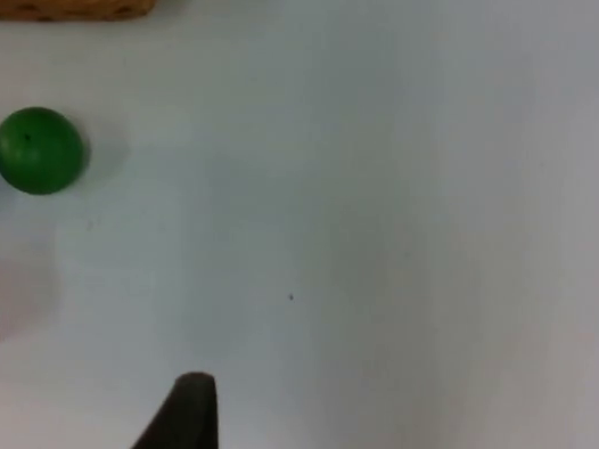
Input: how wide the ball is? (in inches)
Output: ~1.8 in
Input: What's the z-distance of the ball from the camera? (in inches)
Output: ~13.5 in
